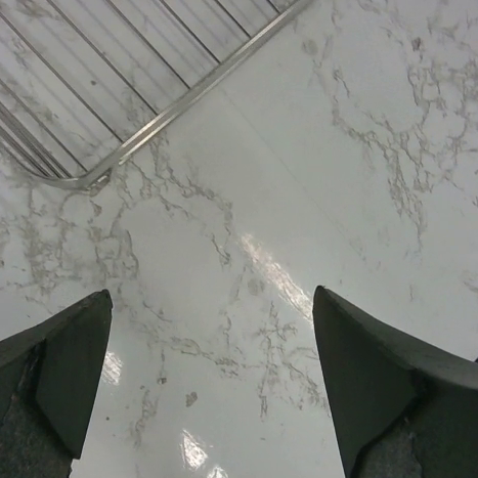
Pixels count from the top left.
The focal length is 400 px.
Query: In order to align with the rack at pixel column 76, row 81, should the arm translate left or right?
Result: Left.
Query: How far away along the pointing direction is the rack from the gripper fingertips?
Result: 19.3 centimetres.
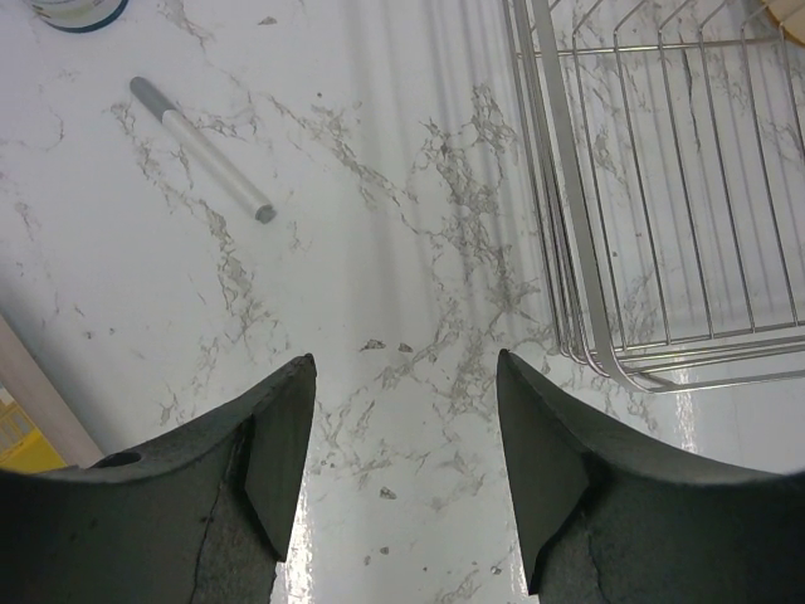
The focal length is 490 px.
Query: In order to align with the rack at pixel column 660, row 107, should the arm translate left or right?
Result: Right.
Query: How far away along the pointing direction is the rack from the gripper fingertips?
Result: 24.9 centimetres.
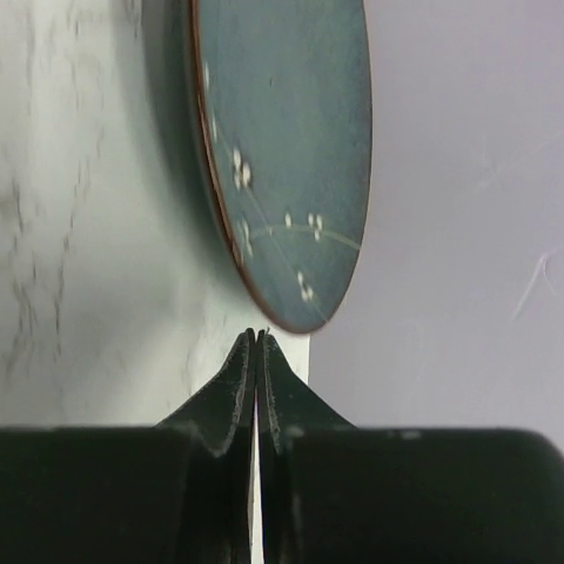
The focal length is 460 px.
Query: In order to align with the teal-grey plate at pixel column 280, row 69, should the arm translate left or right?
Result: Right.
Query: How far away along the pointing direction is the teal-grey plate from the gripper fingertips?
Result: 13.3 centimetres.
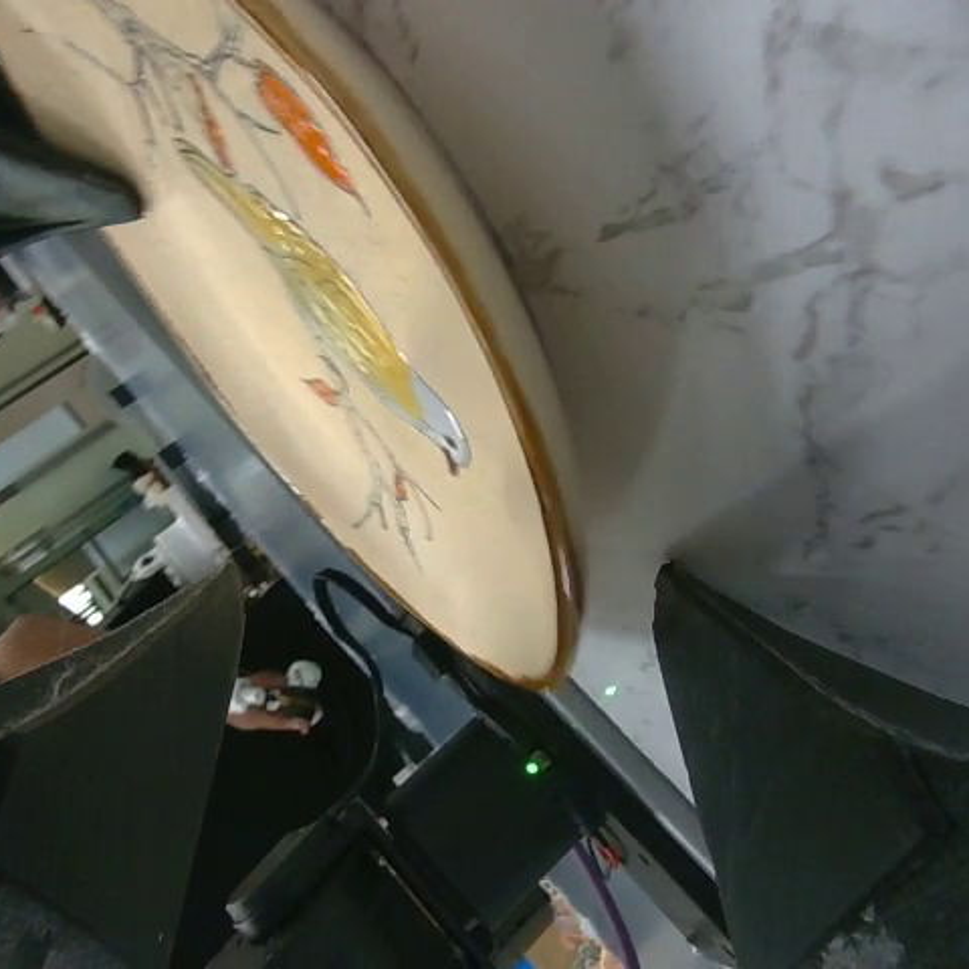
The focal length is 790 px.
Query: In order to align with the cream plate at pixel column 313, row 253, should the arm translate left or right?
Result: Left.
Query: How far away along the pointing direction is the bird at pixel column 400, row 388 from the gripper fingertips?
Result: 4.3 centimetres.
